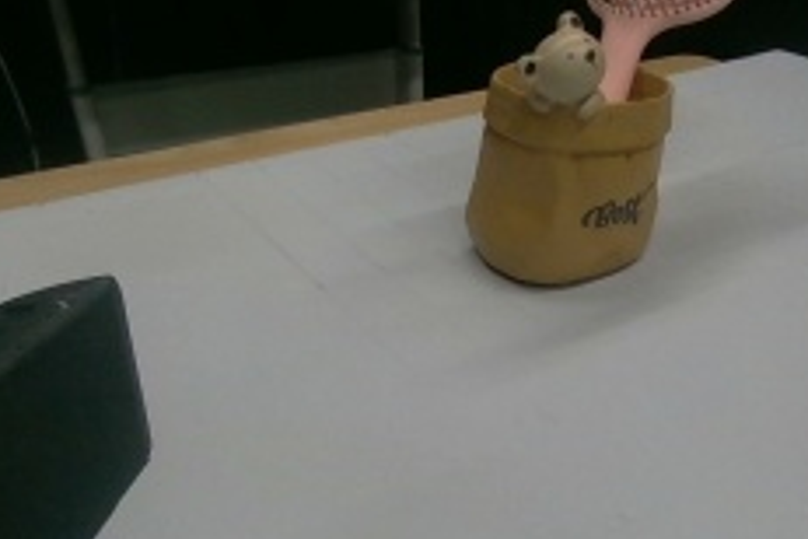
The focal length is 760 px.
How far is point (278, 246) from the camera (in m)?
0.35
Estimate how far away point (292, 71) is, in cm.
174.1
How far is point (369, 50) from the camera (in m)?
1.82
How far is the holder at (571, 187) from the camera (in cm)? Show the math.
Actual span ~ 7.3 cm
Edge pixels: (481, 159), (654, 186)
Apparent span = sqrt((654 - 481)**2 + (186 - 159)**2) = 175 px
Distance from the camera = focal length * actual span / apparent span = 760 * 7.3 / 175 = 31.7 cm
